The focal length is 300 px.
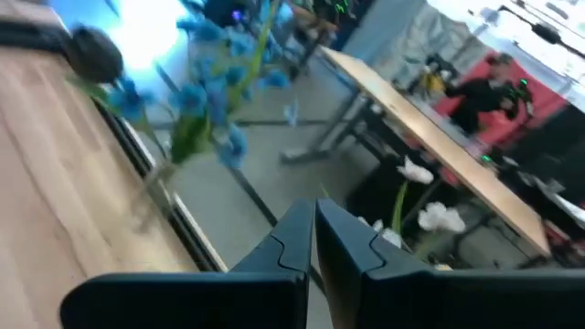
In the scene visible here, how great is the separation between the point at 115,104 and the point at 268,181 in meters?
1.871

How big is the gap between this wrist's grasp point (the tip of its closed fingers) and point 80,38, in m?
0.225

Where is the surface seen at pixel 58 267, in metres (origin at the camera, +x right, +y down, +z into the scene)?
(-0.277, 0.127, 0.352)

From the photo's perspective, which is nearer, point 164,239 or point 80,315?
point 80,315

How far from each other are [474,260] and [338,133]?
1.731 metres

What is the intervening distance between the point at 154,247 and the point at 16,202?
177 mm

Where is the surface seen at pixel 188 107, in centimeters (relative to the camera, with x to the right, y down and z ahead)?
(-9.1, -4.8, 26.5)

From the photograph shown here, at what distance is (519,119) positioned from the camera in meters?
2.513

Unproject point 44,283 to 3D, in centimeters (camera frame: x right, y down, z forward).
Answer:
(-27.9, 13.9, 33.3)

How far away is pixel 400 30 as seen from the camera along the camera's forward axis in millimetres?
4445

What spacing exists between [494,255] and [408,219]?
1.436 metres

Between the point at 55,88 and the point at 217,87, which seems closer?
the point at 217,87

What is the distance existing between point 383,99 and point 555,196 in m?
1.560

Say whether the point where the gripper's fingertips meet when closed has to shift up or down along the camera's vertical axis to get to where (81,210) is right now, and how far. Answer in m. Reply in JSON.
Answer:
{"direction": "down", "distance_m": 0.051}

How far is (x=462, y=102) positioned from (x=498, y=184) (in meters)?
0.910

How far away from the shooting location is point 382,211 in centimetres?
230.3

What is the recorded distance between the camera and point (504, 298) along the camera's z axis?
3.4cm

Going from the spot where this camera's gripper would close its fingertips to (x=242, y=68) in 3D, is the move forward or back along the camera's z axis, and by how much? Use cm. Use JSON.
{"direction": "forward", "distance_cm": 22.5}

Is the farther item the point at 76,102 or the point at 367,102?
the point at 367,102

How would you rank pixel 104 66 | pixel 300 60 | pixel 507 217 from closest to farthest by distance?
pixel 104 66 < pixel 507 217 < pixel 300 60

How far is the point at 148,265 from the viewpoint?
410 mm

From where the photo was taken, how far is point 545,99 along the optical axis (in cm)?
258.9

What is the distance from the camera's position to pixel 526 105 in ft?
8.075

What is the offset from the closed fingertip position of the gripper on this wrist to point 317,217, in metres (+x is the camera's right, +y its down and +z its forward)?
(-0.002, -0.001, -0.016)

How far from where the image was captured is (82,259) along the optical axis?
0.372 m

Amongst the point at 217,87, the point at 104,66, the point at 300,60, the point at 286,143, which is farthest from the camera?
the point at 300,60

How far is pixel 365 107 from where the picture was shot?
8.873 ft
